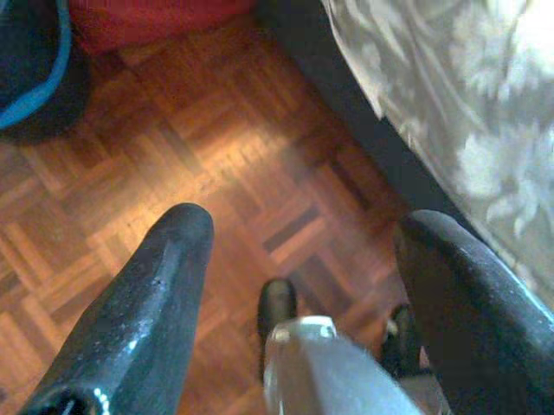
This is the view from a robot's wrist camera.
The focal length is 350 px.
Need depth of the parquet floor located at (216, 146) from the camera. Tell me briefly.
In camera coordinates, the parquet floor located at (216, 146) has a depth of 67.5 cm.
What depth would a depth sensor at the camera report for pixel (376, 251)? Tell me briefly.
Pixel (376, 251) appears at a camera distance of 67.5 cm.
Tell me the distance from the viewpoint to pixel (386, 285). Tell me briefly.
Pixel (386, 285) has a depth from the camera of 66.9 cm.
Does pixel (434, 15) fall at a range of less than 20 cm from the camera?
no
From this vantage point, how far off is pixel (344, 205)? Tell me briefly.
Looking through the camera, pixel (344, 205) is about 68.2 cm away.
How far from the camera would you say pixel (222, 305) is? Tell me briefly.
Relative to the camera, pixel (222, 305) sits at a depth of 64.0 cm.
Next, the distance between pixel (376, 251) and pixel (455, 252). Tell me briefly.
Straight-line distance, pixel (376, 251) to pixel (455, 252): 62.2 cm.
